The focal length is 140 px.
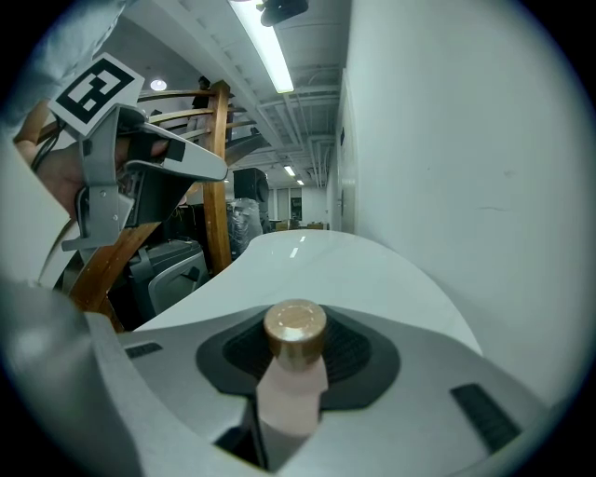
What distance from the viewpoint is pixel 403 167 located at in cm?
34.5

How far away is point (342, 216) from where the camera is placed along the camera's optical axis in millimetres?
1786

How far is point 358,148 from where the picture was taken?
0.796 m

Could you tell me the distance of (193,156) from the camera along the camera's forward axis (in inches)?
4.23

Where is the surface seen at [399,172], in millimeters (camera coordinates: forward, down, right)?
(376, -211, 324)

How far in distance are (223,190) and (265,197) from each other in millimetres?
1519

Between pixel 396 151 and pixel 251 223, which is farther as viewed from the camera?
pixel 251 223

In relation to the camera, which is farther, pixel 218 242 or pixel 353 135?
pixel 218 242

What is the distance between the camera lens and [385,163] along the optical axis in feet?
1.529

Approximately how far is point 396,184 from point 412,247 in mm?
220

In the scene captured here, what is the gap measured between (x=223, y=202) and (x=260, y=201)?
1.314m

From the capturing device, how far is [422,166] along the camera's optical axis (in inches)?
10.27

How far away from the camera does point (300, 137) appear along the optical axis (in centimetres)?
221.8

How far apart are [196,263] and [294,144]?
9.099 ft

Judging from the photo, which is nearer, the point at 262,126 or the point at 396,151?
the point at 396,151

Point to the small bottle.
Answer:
[292, 378]

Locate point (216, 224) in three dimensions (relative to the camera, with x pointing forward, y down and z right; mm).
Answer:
(1088, -108, -705)

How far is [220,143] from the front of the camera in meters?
1.006
